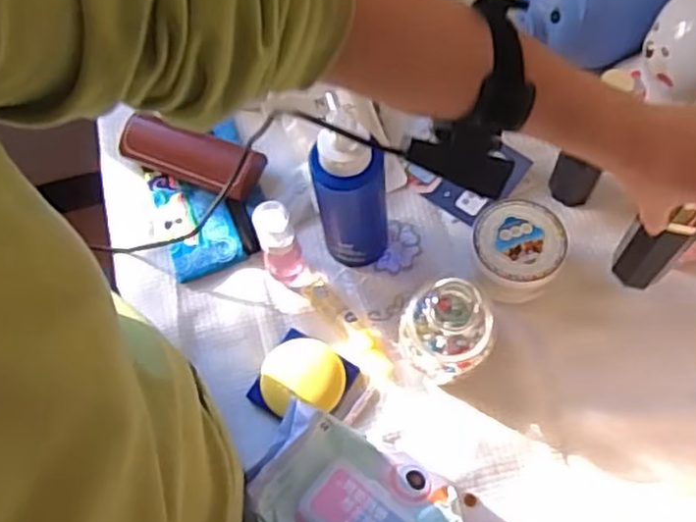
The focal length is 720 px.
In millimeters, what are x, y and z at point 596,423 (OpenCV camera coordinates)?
(227, 149, 663)

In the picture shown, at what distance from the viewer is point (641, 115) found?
0.463 metres

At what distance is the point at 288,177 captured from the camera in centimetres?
77.3

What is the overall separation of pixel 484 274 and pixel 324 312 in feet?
0.534

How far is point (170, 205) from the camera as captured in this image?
2.532 ft

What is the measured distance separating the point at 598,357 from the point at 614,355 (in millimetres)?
16

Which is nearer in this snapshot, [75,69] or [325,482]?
[75,69]

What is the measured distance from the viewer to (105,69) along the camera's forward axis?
292mm

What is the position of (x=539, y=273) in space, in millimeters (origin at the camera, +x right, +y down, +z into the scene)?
(176, 11, 664)

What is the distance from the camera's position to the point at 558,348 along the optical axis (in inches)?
27.45

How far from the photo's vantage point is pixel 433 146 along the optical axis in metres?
0.444

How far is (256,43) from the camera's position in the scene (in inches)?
12.87

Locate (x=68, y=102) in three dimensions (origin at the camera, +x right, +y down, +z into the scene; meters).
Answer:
(-0.121, -0.068, 0.310)

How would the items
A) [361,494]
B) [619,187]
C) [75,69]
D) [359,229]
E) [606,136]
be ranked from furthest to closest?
[619,187] → [359,229] → [361,494] → [606,136] → [75,69]

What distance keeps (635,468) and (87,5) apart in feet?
1.921

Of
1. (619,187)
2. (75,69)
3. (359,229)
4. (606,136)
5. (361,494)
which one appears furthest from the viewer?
(619,187)

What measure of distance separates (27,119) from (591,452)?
544mm

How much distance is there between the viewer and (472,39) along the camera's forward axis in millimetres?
393

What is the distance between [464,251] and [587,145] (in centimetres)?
29.6

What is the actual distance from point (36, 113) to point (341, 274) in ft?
1.468

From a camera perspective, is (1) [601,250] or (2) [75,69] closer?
(2) [75,69]

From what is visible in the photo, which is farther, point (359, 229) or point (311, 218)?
point (311, 218)

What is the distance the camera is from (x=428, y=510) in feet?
2.051
